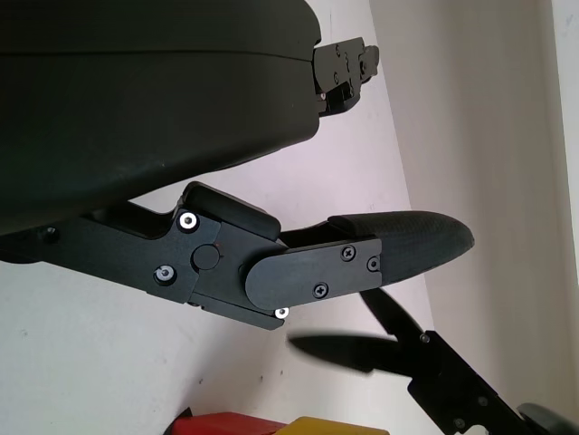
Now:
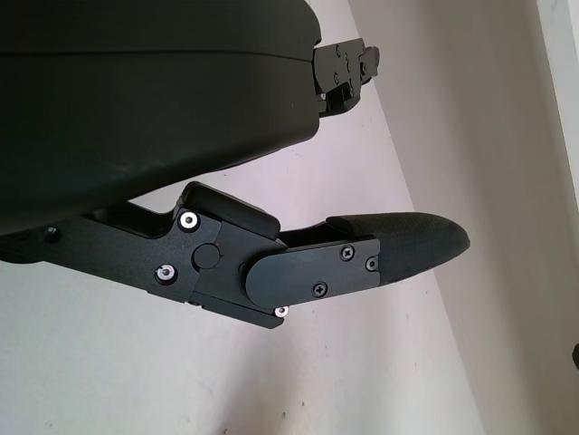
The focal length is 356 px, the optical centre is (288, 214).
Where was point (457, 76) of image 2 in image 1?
[466, 78]
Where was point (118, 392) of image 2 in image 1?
[97, 318]
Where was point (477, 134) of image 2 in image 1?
[479, 138]
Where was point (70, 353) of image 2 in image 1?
[52, 266]
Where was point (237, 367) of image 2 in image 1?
[220, 321]
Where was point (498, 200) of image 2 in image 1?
[492, 207]
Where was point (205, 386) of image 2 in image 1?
[186, 332]
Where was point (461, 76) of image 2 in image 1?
[470, 78]
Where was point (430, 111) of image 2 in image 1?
[435, 111]
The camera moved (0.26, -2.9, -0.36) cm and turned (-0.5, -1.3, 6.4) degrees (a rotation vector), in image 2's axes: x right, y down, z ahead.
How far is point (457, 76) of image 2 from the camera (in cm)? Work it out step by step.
In image 1: (466, 78)
Lens distortion: small
With the camera's turn undone = (466, 78) rotated by (0.5, 1.3, -6.4) degrees = (460, 53)
Parallax in y = 53 − 76 = -23 px
Pixels from centre = 53 − 214 = -161 px
Depth = (focal length × move down − pixels from centre × move ahead) ÷ parallax = (356 × (-2.9) − (-161) × (-0.36)) ÷ (-23) = (-1032.4 − 57.96) ÷ (-23) = -1090.36 ÷ (-23) = 47.4 cm
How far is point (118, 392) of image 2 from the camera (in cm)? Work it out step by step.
In image 1: (97, 318)
Lens distortion: small
With the camera's turn undone = (97, 318) rotated by (0.5, 1.3, -6.4) degrees = (120, 333)
Parallax in y = 333 − 392 = -59 px
Pixels from centre = 333 − 214 = 119 px
Depth = (focal length × move down − pixels from centre × move ahead) ÷ parallax = (356 × (-2.9) − 119 × (-0.36)) ÷ (-59) = (-1032.4 − (-42.84)) ÷ (-59) = -989.56 ÷ (-59) = 16.8 cm
